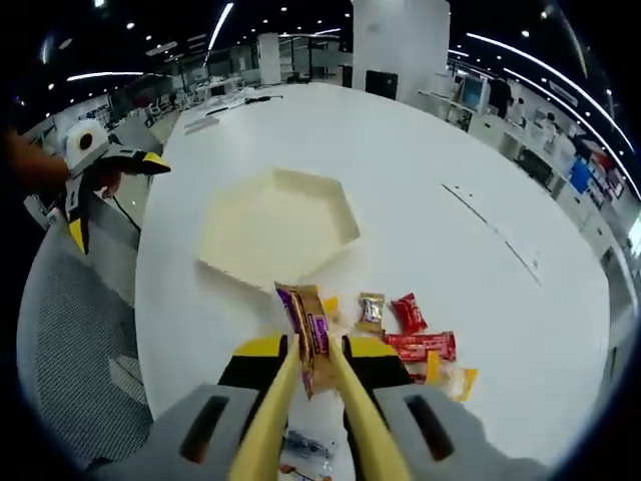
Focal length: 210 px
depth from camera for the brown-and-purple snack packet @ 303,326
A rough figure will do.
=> 123 mm
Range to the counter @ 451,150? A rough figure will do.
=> 504 mm
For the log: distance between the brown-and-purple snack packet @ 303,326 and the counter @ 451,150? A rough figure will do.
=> 656 mm
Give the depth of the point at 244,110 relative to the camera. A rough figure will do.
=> 783 mm
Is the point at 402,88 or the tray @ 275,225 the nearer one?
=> The tray @ 275,225
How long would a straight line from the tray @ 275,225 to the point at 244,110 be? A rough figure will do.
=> 810 mm
